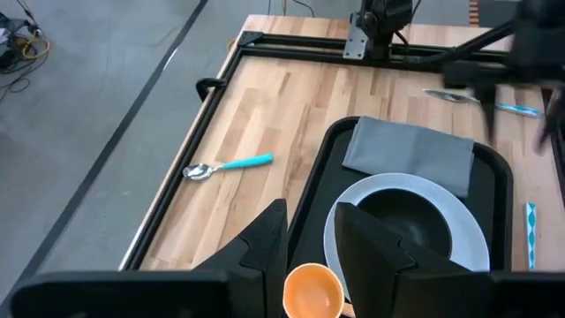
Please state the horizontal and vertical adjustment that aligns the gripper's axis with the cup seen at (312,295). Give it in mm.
Shift 30 mm to the right and 270 mm down.
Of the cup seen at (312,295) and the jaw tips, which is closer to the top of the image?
The jaw tips are nearer the top of the image than the cup seen at (312,295).
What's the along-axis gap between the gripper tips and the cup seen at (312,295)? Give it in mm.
229 mm more.
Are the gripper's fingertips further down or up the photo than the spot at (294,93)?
The gripper's fingertips are further down in the photo.
